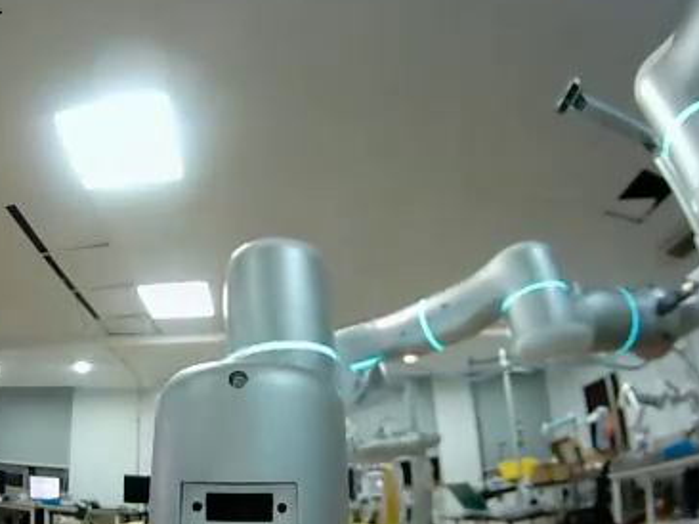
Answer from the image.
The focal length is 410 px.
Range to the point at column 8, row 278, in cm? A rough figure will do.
241 cm
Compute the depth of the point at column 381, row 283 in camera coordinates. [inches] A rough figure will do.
140 in
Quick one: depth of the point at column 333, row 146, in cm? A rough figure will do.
220 cm
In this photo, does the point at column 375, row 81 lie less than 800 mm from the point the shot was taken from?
No
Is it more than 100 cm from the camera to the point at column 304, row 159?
Yes
